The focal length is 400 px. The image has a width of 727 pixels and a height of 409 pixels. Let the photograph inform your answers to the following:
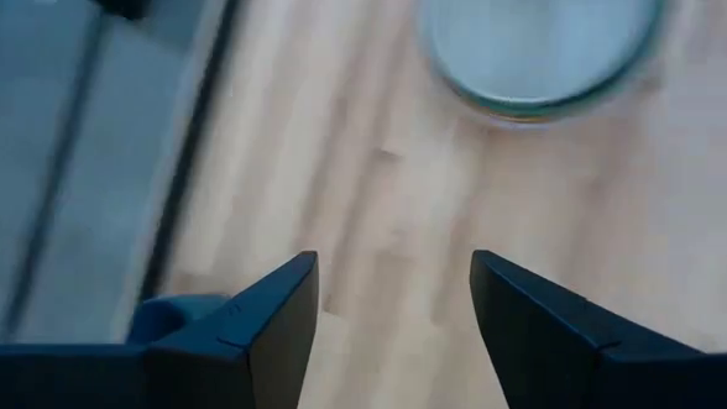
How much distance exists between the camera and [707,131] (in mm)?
377

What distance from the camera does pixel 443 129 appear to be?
42.0cm

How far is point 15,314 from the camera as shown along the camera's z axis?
1.50 metres

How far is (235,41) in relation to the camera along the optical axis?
18.40 inches

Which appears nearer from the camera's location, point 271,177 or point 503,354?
point 503,354

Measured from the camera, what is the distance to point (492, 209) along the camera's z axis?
15.98 inches

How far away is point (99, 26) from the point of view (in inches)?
58.87

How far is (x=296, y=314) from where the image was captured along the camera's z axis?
0.08 metres

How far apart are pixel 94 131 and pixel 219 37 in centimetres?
132.5

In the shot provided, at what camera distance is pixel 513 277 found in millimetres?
87

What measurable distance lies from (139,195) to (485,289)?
62.12 inches

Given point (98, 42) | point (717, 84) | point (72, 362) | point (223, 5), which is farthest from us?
point (98, 42)

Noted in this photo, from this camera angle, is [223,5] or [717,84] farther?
[223,5]

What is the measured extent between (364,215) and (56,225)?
157.8 centimetres

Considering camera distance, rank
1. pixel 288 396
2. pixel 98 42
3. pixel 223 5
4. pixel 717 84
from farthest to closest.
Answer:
pixel 98 42, pixel 223 5, pixel 717 84, pixel 288 396

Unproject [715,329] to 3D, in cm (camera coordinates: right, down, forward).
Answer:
(31.8, 11.3, 36.6)

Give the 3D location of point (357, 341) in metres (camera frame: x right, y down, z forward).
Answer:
(-0.006, 0.145, 0.422)

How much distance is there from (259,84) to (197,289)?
0.25m

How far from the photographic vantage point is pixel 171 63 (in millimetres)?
1430

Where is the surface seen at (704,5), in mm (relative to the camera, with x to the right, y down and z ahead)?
(324, -189, 384)

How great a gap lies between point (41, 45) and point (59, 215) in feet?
2.26

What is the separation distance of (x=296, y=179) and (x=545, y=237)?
0.27m

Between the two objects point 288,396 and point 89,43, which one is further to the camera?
point 89,43
